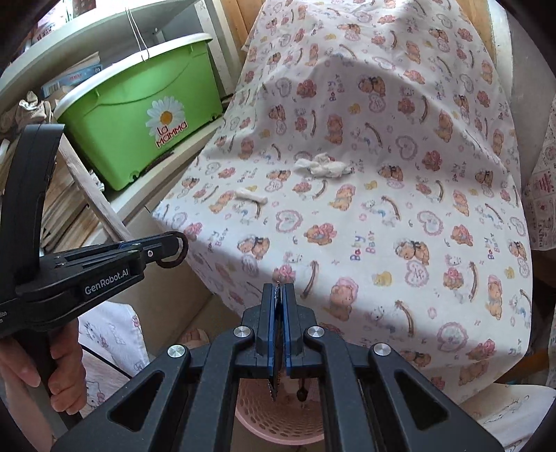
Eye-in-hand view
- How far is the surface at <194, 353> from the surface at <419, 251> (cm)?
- 20.4 cm.
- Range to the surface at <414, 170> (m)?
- 0.246 m.
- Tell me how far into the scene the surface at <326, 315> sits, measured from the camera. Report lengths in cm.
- 18.9 cm.
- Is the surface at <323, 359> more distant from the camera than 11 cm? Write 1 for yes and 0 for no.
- 0
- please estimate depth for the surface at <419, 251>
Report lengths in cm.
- 17.5 cm.
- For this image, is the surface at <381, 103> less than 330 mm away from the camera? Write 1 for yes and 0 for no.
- 1
